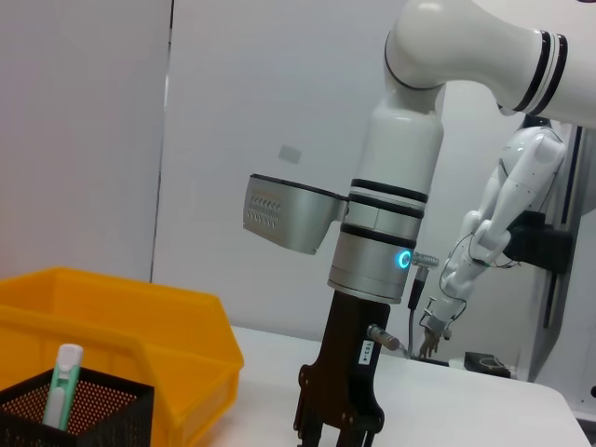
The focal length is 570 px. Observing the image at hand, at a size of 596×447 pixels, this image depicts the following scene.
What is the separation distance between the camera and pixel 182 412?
0.430 metres

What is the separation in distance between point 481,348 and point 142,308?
2.121 meters

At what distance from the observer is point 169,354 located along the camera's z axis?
1.799 feet

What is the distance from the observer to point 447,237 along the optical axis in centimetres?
243.4

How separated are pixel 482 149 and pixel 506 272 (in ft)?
1.702

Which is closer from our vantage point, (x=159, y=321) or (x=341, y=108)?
(x=159, y=321)

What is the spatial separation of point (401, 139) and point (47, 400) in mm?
304

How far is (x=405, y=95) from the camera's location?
0.442 metres

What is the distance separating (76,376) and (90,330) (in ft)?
0.212

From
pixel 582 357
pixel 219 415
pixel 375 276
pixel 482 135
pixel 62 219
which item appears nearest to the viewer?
pixel 375 276

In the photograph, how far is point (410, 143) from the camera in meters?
0.435

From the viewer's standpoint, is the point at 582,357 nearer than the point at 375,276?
No

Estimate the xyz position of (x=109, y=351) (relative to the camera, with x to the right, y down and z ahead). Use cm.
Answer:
(-13.5, 9.4, 42.4)

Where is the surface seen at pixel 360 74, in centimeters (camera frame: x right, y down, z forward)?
(9.5, -20.6, 77.9)

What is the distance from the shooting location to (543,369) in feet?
6.121

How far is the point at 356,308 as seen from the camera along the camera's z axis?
434 millimetres

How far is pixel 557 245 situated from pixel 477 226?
277 mm

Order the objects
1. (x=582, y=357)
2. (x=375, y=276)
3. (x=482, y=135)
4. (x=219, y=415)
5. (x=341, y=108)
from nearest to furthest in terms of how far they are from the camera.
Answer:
1. (x=375, y=276)
2. (x=219, y=415)
3. (x=341, y=108)
4. (x=582, y=357)
5. (x=482, y=135)

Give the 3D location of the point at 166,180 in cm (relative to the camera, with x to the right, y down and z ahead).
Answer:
(-18.9, -6.9, 85.6)

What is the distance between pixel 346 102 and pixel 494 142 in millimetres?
1748

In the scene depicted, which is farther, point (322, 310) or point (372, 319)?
point (322, 310)

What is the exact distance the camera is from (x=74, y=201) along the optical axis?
0.681 m

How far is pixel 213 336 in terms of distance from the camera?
0.541 meters
